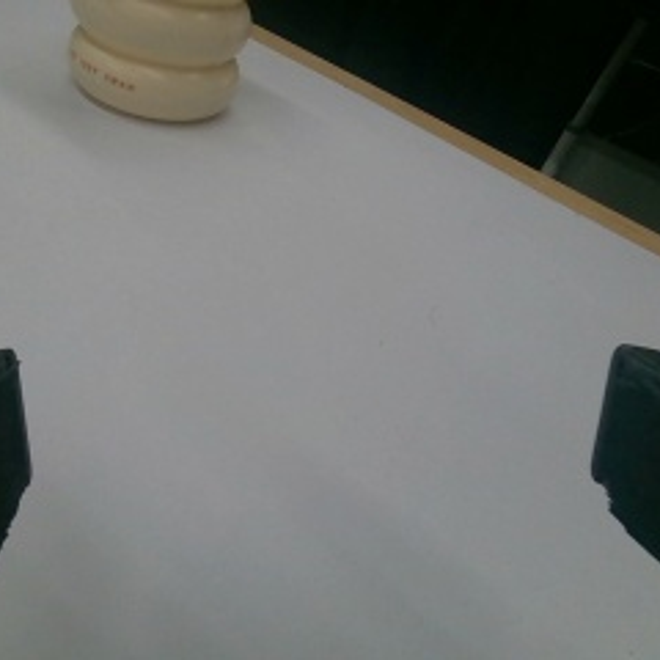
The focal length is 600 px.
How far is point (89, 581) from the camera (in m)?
0.151
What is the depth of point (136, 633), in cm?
14.4
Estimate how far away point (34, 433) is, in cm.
17.9
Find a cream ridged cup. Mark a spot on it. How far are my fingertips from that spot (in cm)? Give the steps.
Where the fingertips would meet: at (304, 364), depth ≈ 11.2 cm
Cream ridged cup: at (155, 48), depth ≈ 31.5 cm
Ahead = object depth - fingertip depth = 31.5 - 11.2 = 20.3 cm
Right of the fingertips ≈ -6.3 cm
Down from the fingertips ≈ -15.6 cm
Straight-line distance = √(ahead² + right² + down²) = √(20.3² + (-6.3)² + (-15.6)²) = 26.4 cm
